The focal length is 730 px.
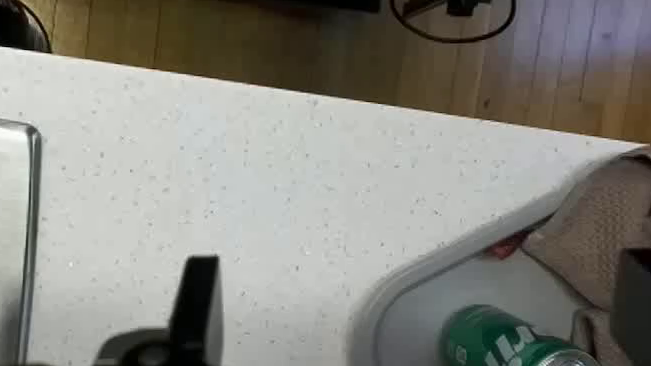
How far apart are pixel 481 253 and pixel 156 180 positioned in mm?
235

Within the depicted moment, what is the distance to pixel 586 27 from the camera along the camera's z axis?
5.099 feet

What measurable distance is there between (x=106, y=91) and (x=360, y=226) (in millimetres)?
189

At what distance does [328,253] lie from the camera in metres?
0.493

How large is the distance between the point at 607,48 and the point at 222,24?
2.675ft

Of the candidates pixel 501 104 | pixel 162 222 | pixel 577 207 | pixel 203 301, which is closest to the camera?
pixel 203 301

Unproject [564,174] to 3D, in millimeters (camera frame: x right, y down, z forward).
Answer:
(174, -6, 545)

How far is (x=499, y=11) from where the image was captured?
1.481 meters

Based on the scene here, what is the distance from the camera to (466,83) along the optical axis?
148.2 centimetres

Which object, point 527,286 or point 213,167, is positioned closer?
point 213,167

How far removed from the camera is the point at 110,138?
0.442 m

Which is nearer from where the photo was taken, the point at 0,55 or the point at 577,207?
the point at 0,55

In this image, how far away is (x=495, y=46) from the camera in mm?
1494

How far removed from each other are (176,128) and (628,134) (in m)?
1.374

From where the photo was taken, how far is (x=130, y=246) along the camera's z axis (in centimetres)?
45.2

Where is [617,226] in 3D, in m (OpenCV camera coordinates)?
(0.203, 0.031, 0.524)

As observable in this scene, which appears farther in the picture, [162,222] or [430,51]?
[430,51]

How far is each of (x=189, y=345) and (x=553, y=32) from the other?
60.36 inches

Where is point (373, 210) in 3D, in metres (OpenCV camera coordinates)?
(0.032, 0.019, 0.501)

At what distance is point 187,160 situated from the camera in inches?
18.02

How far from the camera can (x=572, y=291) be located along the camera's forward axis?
55.5 cm

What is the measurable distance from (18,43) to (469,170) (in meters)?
0.512

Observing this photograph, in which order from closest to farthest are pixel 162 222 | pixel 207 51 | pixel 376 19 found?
1. pixel 162 222
2. pixel 207 51
3. pixel 376 19
